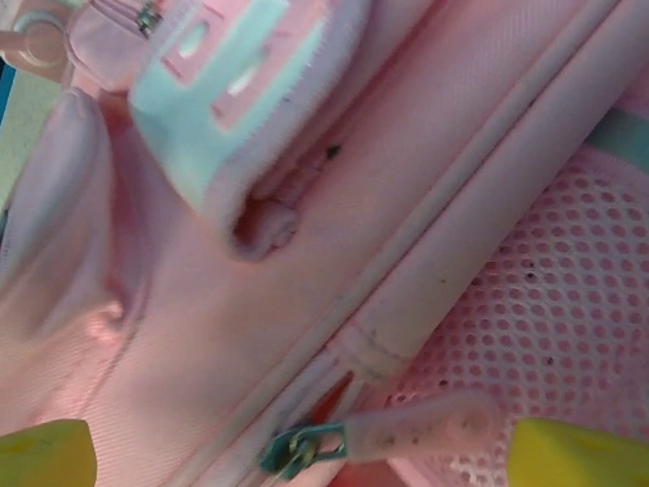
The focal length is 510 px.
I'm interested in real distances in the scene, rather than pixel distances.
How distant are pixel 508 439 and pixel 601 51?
72 mm

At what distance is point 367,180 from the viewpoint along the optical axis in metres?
0.104

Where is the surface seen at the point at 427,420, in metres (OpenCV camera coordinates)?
(0.019, 0.033, 0.096)

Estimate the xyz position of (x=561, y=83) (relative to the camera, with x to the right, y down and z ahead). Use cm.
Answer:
(4.3, -2.9, 9.5)

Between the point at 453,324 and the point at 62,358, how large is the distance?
89 mm

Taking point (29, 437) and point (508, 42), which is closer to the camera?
point (29, 437)

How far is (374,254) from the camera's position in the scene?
10.0cm

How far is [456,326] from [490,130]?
0.128 feet

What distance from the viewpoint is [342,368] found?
0.324ft

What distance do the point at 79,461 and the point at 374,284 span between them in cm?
6.2

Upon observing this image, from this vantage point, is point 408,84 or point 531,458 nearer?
point 531,458

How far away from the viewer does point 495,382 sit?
0.099 meters

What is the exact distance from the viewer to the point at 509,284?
103 mm

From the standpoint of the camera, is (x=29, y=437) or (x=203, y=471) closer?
(x=29, y=437)

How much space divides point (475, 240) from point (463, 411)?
32 mm

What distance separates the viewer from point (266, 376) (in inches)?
4.05

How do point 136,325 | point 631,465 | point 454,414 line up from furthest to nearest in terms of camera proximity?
point 136,325 → point 454,414 → point 631,465

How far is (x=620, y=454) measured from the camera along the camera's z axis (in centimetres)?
7.5

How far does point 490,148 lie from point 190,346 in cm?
7.4

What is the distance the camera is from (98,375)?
0.387ft

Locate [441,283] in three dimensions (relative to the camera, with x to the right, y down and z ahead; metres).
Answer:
(0.022, 0.008, 0.098)

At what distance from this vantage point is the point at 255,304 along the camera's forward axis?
0.108 metres

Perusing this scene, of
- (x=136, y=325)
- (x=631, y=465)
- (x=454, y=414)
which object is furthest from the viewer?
(x=136, y=325)
